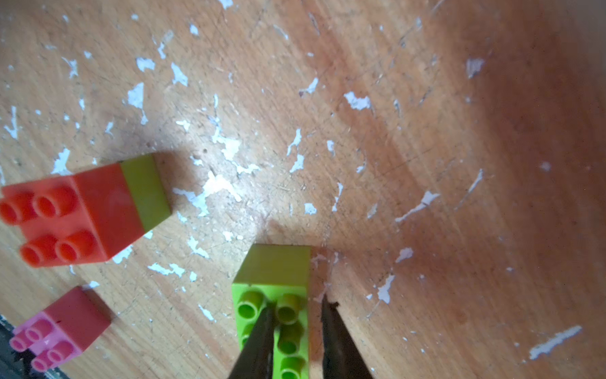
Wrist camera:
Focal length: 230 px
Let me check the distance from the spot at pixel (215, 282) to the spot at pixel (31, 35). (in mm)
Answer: 138 millimetres
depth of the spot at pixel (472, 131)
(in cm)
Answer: 10 centimetres
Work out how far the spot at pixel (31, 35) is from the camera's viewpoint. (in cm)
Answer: 10 centimetres
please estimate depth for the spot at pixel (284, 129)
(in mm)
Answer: 102 millimetres
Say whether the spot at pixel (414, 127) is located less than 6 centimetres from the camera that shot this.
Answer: no
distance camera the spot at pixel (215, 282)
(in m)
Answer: 0.13 metres
